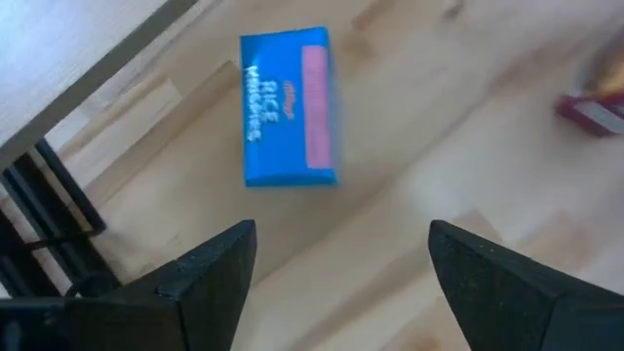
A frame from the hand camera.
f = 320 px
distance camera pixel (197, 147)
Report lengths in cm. 27.5 centimeters
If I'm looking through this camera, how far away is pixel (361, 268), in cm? 26.0 centimeters
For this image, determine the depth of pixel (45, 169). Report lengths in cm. 28.3 centimeters
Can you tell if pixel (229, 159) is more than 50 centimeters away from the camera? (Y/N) N
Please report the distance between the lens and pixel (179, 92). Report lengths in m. 0.276 meters
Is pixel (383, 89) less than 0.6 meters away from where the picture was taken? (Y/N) Y
